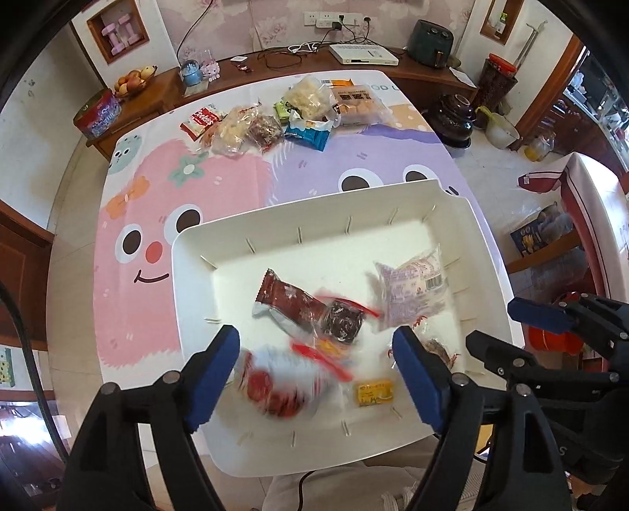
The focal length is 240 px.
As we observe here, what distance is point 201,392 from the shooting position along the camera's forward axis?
7.3cm

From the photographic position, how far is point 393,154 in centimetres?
34.3

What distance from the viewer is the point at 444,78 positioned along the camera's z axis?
923mm

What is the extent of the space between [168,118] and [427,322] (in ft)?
2.020

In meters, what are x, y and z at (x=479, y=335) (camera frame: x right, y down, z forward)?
(0.104, 0.043, 0.121)

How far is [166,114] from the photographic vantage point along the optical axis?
0.395m

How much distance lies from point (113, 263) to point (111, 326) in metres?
0.104

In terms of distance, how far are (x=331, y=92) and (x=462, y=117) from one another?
113.1 cm

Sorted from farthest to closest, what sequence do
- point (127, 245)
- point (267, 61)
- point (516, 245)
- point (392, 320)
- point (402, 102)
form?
point (516, 245) > point (267, 61) > point (402, 102) > point (127, 245) > point (392, 320)

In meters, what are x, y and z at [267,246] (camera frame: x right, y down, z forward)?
(-0.054, -0.024, 0.282)

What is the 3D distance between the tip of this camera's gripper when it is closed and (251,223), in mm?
145

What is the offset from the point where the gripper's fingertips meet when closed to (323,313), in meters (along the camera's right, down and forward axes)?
(0.012, 0.016, 0.128)

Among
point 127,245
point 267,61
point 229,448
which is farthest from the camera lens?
point 267,61

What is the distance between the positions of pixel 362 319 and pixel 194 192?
11.84 inches

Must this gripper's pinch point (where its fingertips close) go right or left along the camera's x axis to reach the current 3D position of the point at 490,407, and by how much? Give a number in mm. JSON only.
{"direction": "right", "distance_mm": 62}

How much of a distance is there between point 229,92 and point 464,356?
2.102ft

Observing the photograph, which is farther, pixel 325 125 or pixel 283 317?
pixel 325 125

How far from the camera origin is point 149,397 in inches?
2.49

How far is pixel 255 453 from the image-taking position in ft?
0.623

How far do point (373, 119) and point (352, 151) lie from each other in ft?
0.277

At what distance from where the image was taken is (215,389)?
3.30 inches

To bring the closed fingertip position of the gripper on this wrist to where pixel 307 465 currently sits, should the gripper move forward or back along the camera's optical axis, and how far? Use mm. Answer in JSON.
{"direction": "forward", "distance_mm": 28}

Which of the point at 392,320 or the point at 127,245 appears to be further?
the point at 127,245

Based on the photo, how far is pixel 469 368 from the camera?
24.2 cm

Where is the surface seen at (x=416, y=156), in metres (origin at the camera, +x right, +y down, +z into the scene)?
(0.171, -0.182, 0.344)

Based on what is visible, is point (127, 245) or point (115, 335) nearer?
point (115, 335)

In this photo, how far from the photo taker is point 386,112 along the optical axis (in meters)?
0.339
